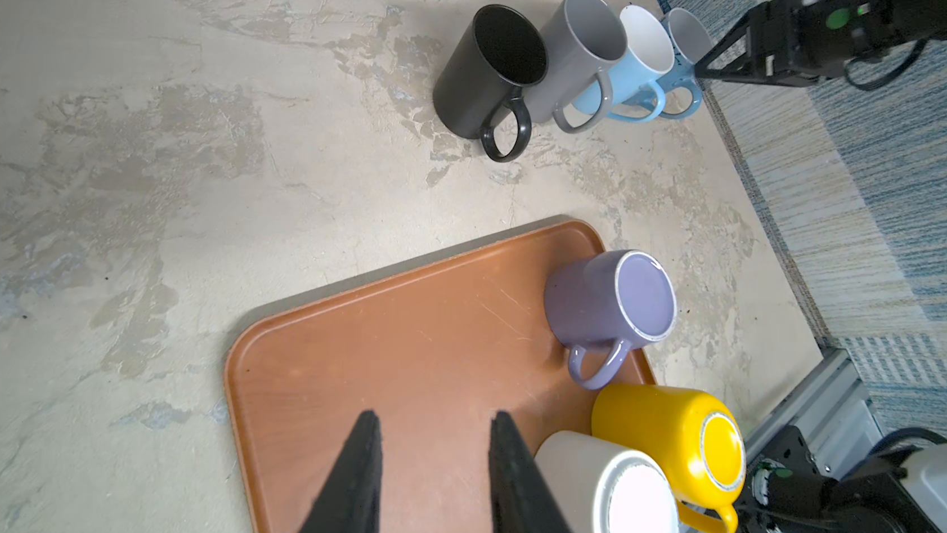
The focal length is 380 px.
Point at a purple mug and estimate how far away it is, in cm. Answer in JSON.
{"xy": [610, 296], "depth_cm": 31.8}
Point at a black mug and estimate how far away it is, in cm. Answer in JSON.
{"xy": [471, 92], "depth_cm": 35.4}
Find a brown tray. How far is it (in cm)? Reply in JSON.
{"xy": [434, 348], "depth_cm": 33.0}
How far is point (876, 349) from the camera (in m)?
0.56
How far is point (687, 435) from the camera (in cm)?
29.3
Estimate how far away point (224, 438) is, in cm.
25.8
